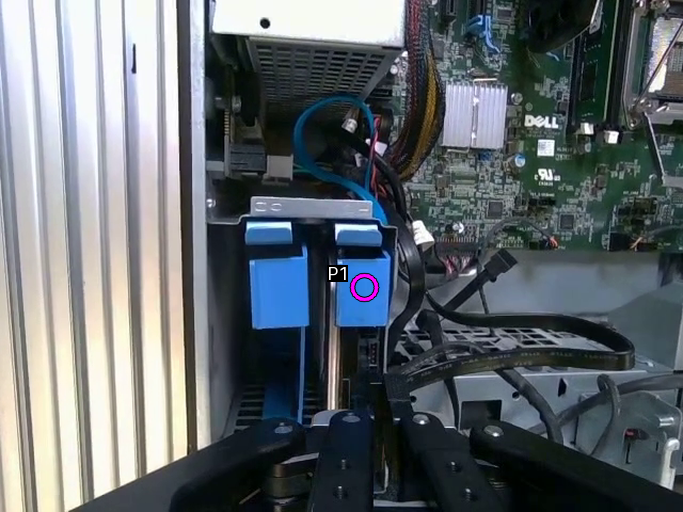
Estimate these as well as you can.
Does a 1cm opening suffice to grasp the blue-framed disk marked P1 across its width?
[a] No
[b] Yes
[a] No
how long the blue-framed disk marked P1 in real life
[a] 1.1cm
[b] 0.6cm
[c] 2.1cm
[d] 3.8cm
[d] 3.8cm
